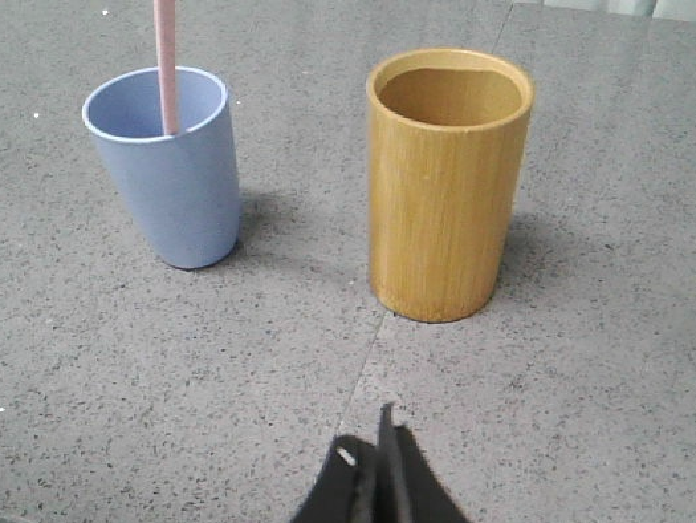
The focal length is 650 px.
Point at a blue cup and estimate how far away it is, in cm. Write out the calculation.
Pixel: (170, 165)
Endpoints: (137, 70), (228, 253)
Span in the image = √((228 - 137)² + (253 - 70)²) = 204 px
True span ≈ 11.9 cm
Distance from the camera = focal length × true span / span in the image = 650 × 11.9 / 204 = 37.9 cm
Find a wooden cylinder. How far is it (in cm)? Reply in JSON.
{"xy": [448, 186], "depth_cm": 31.8}
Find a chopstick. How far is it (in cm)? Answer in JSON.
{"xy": [165, 68], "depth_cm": 29.9}
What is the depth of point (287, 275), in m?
0.42
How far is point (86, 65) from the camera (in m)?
0.61
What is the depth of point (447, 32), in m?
0.65
